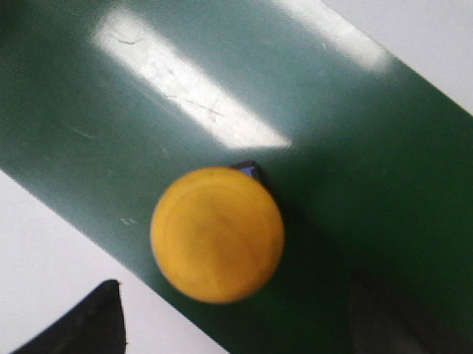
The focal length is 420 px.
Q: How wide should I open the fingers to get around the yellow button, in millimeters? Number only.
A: 40
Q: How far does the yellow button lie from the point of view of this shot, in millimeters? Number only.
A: 119
